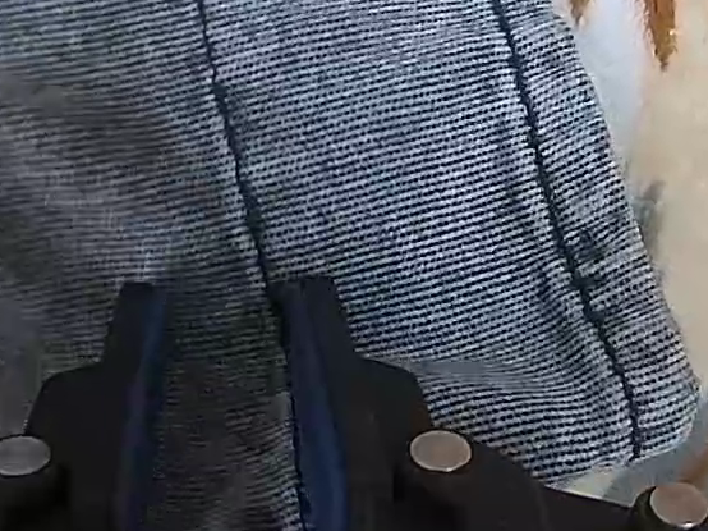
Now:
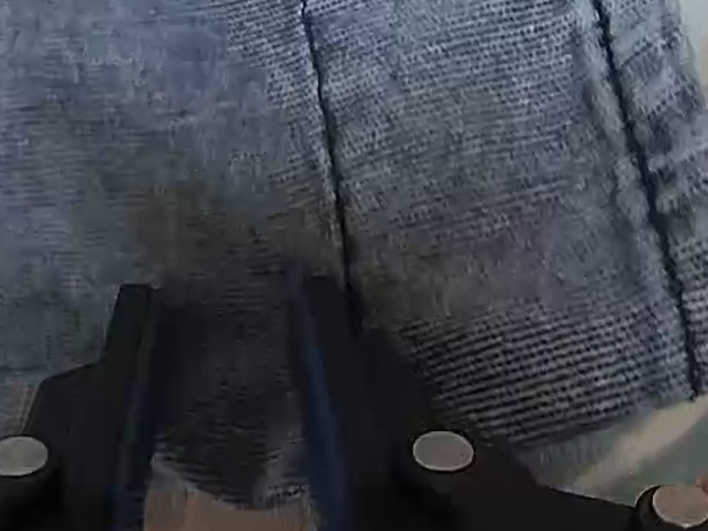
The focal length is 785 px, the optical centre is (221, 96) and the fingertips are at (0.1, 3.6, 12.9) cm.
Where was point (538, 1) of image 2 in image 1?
[466, 89]
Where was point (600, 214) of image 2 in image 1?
[530, 308]
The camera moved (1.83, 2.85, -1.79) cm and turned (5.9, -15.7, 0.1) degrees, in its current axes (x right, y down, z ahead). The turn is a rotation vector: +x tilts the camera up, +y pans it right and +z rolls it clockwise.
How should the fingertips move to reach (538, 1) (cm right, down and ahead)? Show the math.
Match in image 1: (466, 89)
Lens distortion: large, but it mostly cancels out here
Without the rotation = (466, 89) rotated by (-5.9, 15.7, -0.1) degrees = (734, 175)
Disparity in x = 734 - 538 = 196 px
Pixels from centre = 734 - 221 = 513 px
Depth = (focal length * move right - pixels from centre * move ahead) / disparity = (785 * 1.83 - 513 * (-1.79)) / 196 = (1436.55 - (-918.27)) / 196 = 2354.82 / 196 = 12.0 cm
Right of the camera: about 5.2 cm
Down from the camera: about -1.5 cm
Offset = (right, down, depth) - fingertips = (5.2, -1.5, 12.0) - (0.1, 3.6, 12.9) = (5.1, -5.1, -0.9) cm
Would closing now pinch that exact spot? no
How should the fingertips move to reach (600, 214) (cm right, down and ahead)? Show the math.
Match in image 1: (530, 308)
Lens distortion: large, but it mostly cancels out here
Without the rotation = (530, 308) rotated by (-5.9, 15.7, -0.1) degrees = (837, 443)
Disparity in x = 837 - 600 = 237 px
Pixels from centre = 837 - 221 = 616 px
Depth = (focal length * move right - pixels from centre * move ahead) / disparity = (785 * 1.83 - 616 * (-1.79)) / 237 = (1436.55 - (-1102.64)) / 237 = 2539.19 / 237 = 10.7 cm
Right of the camera: about 5.7 cm
Down from the camera: about 1.8 cm
Offset = (right, down, depth) - fingertips = (5.7, 1.8, 10.7) - (0.1, 3.6, 12.9) = (5.6, -1.8, -2.2) cm
Would closing now pinch that exact spot? no
